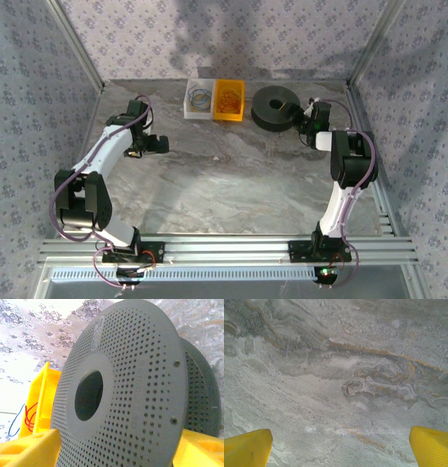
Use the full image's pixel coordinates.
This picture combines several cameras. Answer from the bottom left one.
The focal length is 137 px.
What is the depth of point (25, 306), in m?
0.272
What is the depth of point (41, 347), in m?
0.371
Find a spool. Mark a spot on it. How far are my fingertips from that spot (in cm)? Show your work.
Where the fingertips would meet: pixel (114, 434), depth: about 9.3 cm
Spool: pixel (140, 386), depth: about 8.8 cm
Forward = object depth - fingertip depth = 8.8 - 9.3 = -0.5 cm
Right of the fingertips: about 1.7 cm
Down from the fingertips: about -3.3 cm
Distance = sqrt(forward^2 + right^2 + down^2) = sqrt((-0.5)^2 + 1.7^2 + (-3.3)^2) = 3.7 cm
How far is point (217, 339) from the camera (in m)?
0.122
